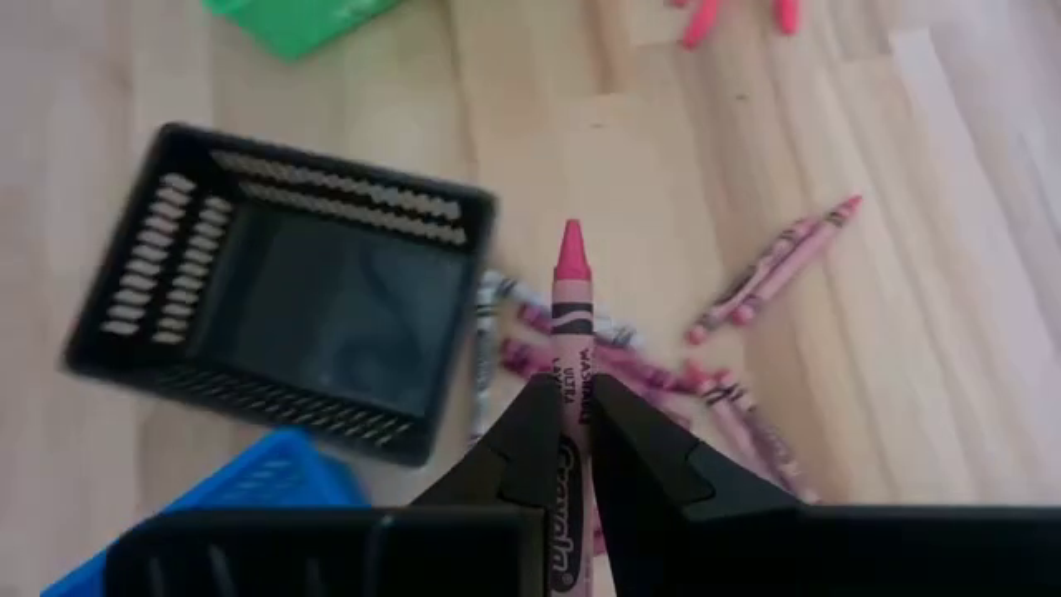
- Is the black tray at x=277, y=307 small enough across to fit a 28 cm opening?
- Yes.
